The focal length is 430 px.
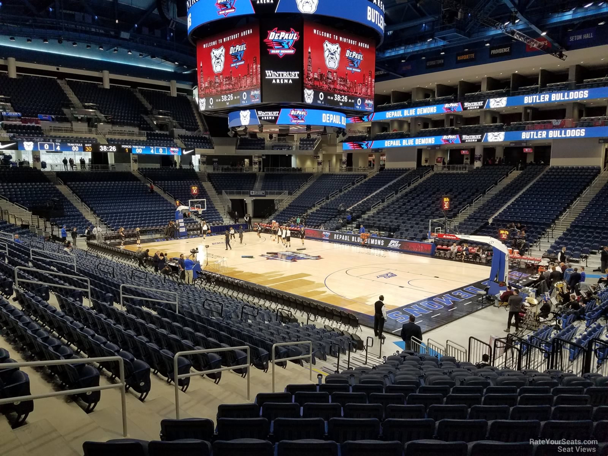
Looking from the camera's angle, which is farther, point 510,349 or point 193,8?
point 193,8

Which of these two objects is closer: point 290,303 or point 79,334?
point 79,334

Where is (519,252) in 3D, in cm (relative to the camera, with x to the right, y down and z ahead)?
(1186, 133, 2341)

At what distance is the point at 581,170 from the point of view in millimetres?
29672

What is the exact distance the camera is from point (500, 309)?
15.9m

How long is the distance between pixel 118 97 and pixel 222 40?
91.4ft

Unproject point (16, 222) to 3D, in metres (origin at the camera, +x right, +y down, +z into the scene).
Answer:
(-19.32, -0.40, 28.59)

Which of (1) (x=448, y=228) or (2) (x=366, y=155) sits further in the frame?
(2) (x=366, y=155)

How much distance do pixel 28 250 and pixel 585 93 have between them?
32.7m

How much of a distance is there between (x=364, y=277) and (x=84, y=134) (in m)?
28.1

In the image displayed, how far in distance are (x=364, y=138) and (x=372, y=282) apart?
25.4 m

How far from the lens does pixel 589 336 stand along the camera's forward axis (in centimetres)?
988

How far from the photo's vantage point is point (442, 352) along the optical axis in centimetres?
1234

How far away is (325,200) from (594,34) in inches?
936

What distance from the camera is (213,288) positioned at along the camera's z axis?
60.3 feet

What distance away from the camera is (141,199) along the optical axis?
37250mm

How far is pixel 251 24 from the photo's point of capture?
1894cm

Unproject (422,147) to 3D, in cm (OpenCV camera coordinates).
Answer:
(1187, -806, 4266)

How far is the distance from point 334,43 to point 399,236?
14.4 metres

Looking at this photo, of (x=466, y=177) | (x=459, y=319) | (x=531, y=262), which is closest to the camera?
(x=459, y=319)

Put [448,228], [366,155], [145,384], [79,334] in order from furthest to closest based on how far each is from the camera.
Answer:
[366,155], [448,228], [79,334], [145,384]

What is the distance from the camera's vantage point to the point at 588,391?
19.0 ft

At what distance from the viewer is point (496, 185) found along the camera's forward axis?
33250 mm
